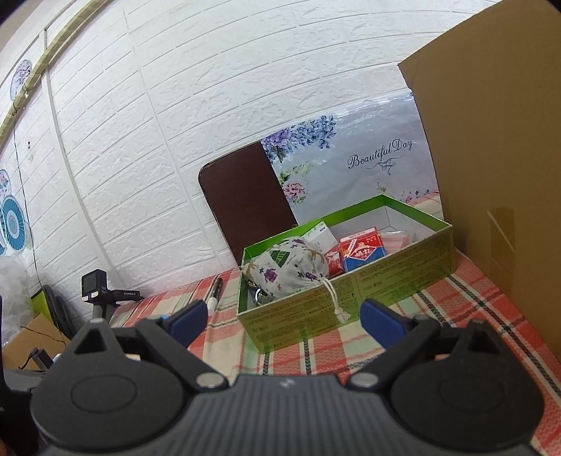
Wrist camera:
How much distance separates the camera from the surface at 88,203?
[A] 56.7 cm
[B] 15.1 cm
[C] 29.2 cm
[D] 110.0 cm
A
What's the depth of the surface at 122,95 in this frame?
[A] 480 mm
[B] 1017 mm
A
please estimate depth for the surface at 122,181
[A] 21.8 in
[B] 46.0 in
A
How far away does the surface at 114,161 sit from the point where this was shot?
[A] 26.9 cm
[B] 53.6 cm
B
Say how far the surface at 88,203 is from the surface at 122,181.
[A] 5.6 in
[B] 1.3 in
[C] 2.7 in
A
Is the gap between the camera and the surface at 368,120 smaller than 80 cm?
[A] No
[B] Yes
B
